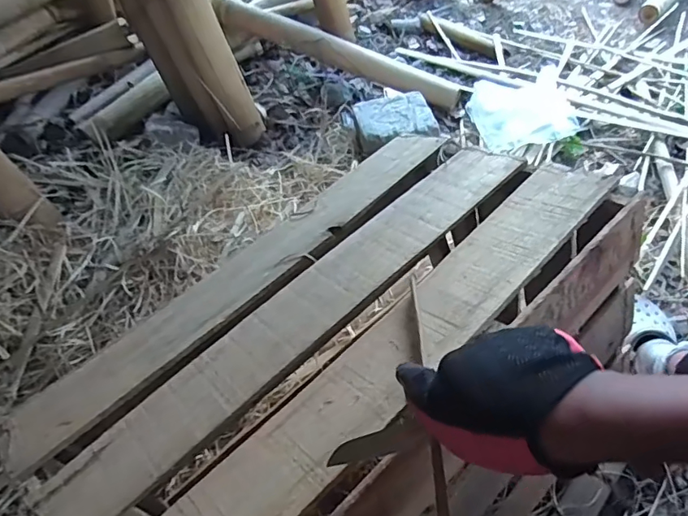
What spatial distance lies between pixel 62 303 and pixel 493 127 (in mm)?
980

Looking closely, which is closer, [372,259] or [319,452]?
[319,452]

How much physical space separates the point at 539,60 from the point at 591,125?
1.083 feet

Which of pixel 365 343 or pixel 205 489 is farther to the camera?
pixel 365 343

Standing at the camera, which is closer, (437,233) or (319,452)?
(319,452)

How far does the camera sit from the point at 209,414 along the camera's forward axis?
457 millimetres

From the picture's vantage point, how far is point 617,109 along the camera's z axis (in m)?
1.24

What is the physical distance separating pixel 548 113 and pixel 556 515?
992 mm

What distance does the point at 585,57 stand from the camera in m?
1.46

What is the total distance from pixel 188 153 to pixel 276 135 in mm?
247

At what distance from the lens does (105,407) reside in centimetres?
51.8

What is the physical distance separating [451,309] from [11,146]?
147.2 centimetres

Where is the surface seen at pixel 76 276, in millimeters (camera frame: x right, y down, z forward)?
(-495, 41, 1062)

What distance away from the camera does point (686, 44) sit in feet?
4.62

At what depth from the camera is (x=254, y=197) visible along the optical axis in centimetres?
121.5

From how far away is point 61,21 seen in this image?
1680 millimetres

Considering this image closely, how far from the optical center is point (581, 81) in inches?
51.96

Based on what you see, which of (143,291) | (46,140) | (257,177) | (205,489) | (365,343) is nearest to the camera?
(205,489)

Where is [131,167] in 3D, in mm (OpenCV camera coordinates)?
(-466, -198, 1266)

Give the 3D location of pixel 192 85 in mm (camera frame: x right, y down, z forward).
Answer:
(-360, -422, 1379)

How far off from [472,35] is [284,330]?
1385 millimetres

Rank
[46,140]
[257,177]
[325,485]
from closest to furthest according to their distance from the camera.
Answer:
[325,485], [257,177], [46,140]

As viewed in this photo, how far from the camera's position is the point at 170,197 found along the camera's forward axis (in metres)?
1.17
